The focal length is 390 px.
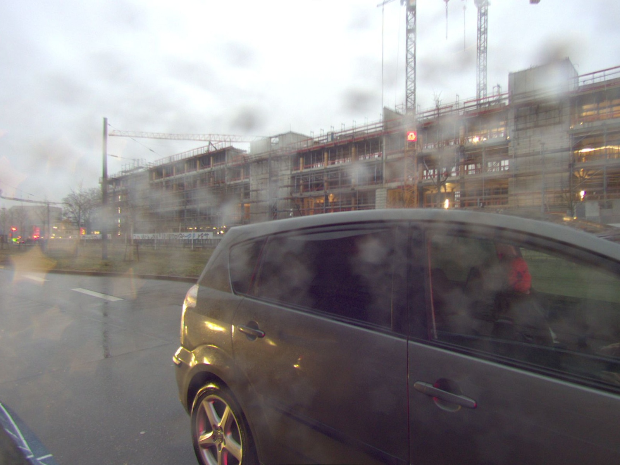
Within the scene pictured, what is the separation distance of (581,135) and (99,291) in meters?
41.5

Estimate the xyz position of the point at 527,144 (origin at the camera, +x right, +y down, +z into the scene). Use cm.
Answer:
(2326, -909, 4063)

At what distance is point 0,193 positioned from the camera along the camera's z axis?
55.0 m

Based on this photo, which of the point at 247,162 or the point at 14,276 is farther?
the point at 247,162

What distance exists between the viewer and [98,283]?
1251 cm

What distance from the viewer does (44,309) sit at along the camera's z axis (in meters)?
8.08

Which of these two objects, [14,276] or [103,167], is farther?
[103,167]

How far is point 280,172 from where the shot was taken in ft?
221

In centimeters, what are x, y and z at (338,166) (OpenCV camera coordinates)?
(447, -979, 5841)

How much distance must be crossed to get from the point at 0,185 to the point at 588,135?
2840 inches

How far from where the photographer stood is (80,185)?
30.7 meters

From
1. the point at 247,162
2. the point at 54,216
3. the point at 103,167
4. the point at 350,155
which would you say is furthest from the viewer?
the point at 247,162

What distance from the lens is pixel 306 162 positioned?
6882 cm

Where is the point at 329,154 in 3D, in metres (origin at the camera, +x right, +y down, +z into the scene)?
(3.28, -12.52, 63.56)

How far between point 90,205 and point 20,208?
1989cm

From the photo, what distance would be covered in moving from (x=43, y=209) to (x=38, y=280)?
2930 centimetres

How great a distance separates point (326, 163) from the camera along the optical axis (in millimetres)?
60459

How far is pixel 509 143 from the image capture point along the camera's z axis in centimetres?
4181

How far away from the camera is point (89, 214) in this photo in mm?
30693

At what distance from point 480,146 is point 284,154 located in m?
32.2

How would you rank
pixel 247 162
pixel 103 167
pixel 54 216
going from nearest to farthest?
pixel 103 167 → pixel 54 216 → pixel 247 162

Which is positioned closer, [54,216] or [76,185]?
[76,185]

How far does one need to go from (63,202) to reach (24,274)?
16.1 meters
